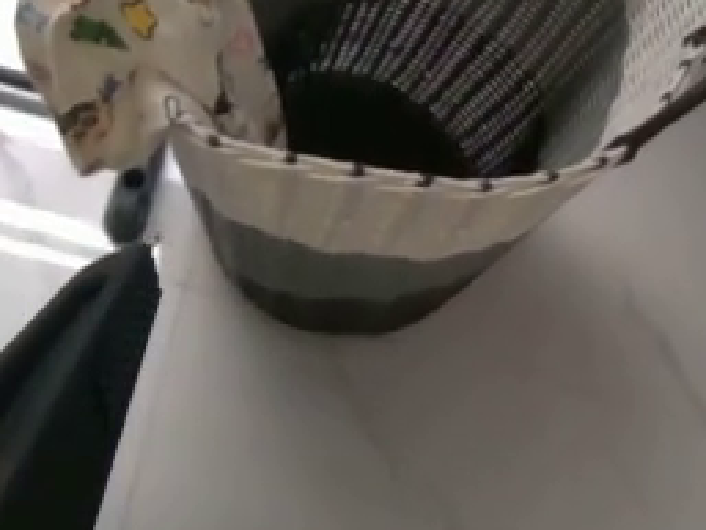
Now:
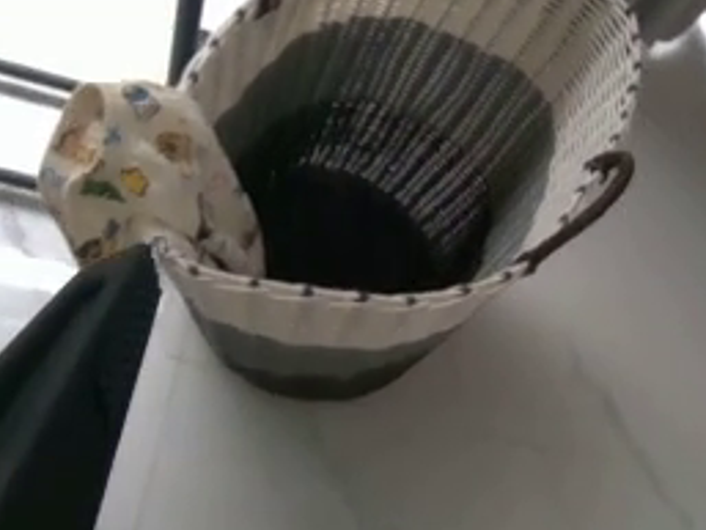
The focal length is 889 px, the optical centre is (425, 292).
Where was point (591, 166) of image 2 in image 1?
[694, 39]
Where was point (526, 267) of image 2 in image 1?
[623, 153]
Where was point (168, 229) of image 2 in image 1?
[181, 90]
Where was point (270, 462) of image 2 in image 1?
[289, 405]
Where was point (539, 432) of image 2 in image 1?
[589, 378]
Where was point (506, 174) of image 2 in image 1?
[564, 76]
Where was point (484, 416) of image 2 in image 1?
[528, 358]
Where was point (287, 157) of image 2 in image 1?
[309, 57]
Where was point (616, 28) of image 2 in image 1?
out of view
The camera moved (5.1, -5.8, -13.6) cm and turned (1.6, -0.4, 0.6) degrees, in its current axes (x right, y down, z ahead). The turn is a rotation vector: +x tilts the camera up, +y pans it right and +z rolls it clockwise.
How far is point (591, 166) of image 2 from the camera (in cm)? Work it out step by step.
Same point in image 1: (694, 39)
Lens distortion: small
With the camera's turn undone = (694, 39) rotated by (-1.6, 0.4, -0.6) degrees = (696, 62)
Disparity in x = 696 - 591 = 105 px
Pixels from centre = 696 - 425 = 271 px
Depth = (focal length × move right - pixels from centre × move ahead) / disparity = (889 × 5.1 - 271 × (-13.6)) / 105 = (4533.9 - (-3685.6)) / 105 = 8219.5 / 105 = 78.3 cm
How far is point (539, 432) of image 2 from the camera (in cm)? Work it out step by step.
Same point in image 1: (589, 378)
Lens distortion: small
With the camera's turn undone = (589, 378) rotated by (-1.6, 0.4, -0.6) degrees = (597, 401)
Disparity in x = 597 - 539 = 58 px
Pixels from centre = 597 - 425 = 172 px
Depth = (focal length × move right - pixels from centre × move ahead) / disparity = (889 × 5.1 - 172 × (-13.6)) / 58 = (4533.9 - (-2339.2)) / 58 = 6873.1 / 58 = 118.5 cm
